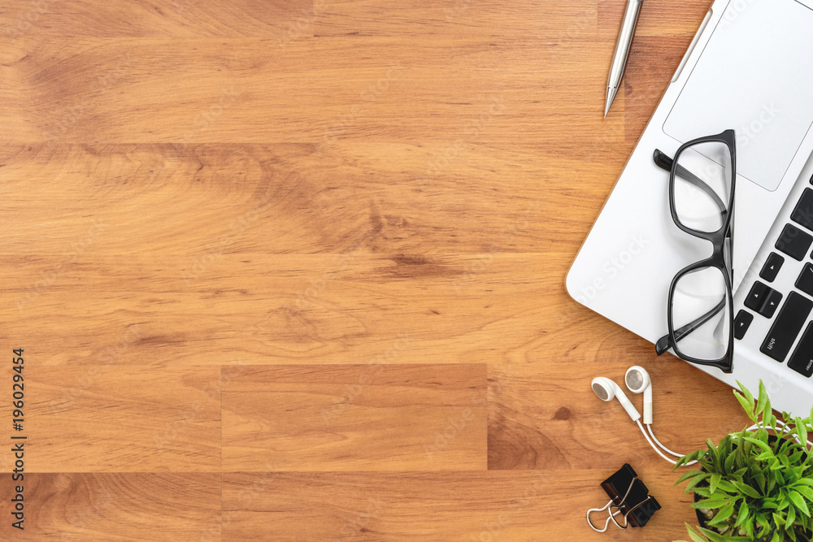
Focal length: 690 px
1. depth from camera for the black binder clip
40.1 cm
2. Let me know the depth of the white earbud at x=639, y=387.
40.3 cm
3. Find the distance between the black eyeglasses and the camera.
38.7 cm
